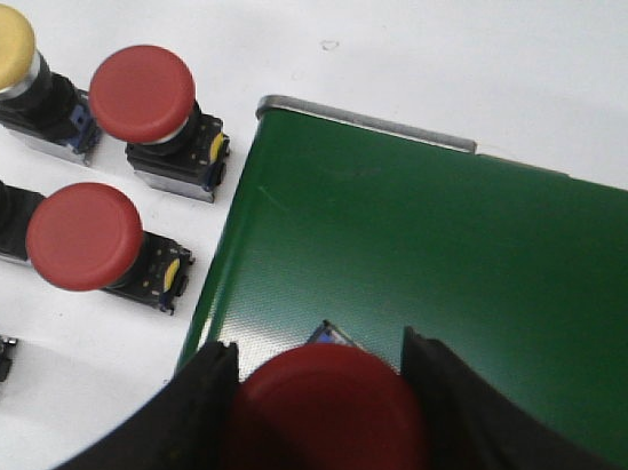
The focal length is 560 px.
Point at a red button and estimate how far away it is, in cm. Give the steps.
Pixel: (84, 233)
Edges: (26, 236), (142, 236)
Size in the image = 142 − 26 = 116 px
Actual size ≈ 3.8 cm
Depth = focal length × actual size / size in the image = 560 × 3.8 / 116 = 18.3 cm
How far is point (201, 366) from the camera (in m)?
0.107
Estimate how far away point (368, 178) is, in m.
0.195
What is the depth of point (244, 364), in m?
0.181
